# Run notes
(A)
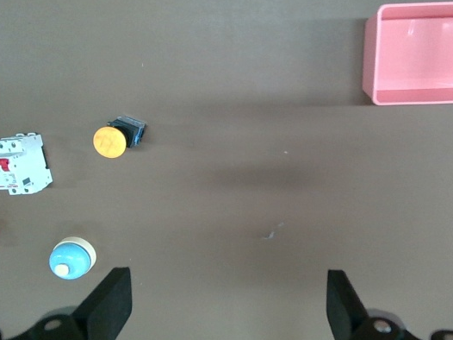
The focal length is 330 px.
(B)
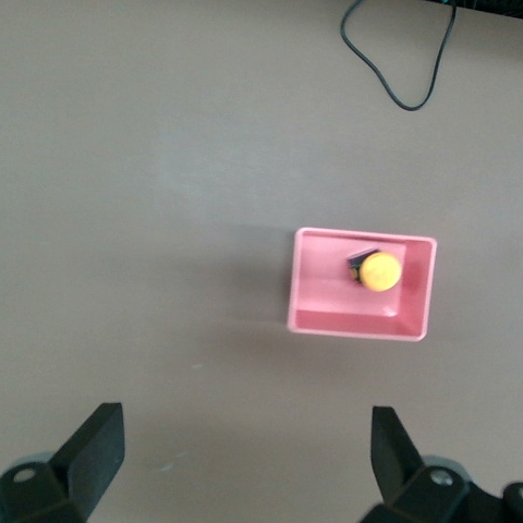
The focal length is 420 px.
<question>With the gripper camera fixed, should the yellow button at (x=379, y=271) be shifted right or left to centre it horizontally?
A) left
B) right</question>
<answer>A</answer>
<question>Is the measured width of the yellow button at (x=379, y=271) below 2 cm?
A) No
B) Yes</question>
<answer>A</answer>
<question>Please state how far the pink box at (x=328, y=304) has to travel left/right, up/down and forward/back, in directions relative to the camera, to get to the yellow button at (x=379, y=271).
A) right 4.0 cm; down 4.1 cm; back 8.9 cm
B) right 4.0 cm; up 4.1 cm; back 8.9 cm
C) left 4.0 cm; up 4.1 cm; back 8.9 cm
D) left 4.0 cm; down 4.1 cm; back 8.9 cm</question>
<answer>B</answer>
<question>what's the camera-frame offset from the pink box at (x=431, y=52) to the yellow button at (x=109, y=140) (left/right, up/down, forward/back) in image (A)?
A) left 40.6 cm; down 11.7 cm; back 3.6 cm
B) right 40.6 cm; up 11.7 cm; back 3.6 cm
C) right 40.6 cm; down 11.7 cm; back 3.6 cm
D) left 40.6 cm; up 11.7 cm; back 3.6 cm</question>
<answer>A</answer>
